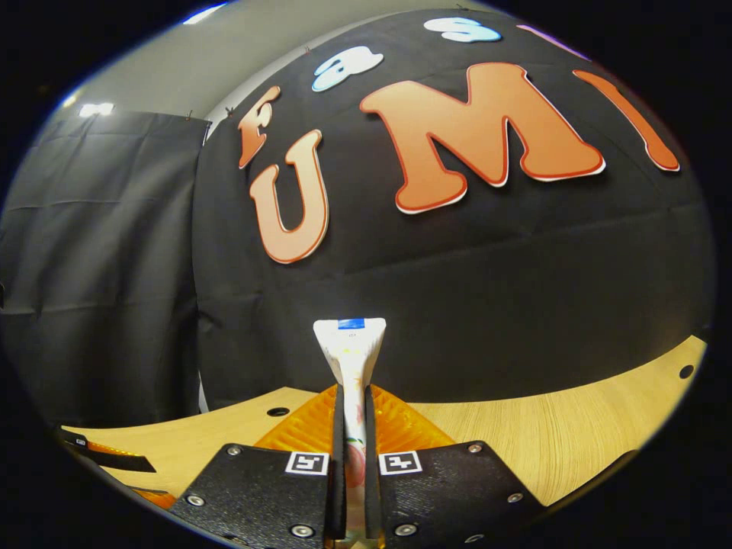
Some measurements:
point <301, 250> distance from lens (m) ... 0.51
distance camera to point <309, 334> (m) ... 0.52
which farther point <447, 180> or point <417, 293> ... point <417, 293>
